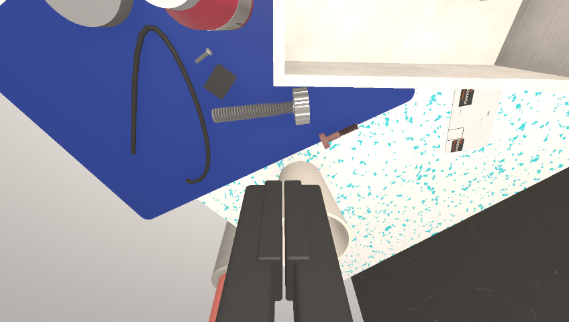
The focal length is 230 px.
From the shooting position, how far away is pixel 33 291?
1.578 metres

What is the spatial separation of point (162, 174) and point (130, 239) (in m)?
1.350

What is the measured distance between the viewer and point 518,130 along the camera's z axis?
28.7 cm

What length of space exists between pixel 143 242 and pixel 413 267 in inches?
56.33

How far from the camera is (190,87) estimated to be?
0.246 meters

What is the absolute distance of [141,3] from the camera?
21.2 cm

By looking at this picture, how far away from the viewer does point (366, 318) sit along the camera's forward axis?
0.519 m

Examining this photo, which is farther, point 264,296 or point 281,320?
point 281,320

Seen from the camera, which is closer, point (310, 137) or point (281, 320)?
point (310, 137)

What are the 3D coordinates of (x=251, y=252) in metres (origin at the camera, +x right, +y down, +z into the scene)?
(-0.009, 0.026, 0.064)

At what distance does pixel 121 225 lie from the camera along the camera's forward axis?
4.222 ft

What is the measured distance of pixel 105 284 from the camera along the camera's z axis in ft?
5.095

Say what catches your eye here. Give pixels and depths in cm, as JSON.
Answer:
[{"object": "block", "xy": [219, 81], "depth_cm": 23.4}, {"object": "card", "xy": [472, 119], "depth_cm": 27.7}, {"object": "bolt", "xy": [268, 109], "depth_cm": 23.9}]

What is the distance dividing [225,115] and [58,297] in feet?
7.585

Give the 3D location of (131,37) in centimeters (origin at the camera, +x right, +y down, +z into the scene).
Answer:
(-15.1, -12.3, 22.6)

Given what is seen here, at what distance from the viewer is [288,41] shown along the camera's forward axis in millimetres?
228

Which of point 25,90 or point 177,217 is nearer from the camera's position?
point 25,90

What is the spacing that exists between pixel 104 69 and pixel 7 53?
0.092 meters
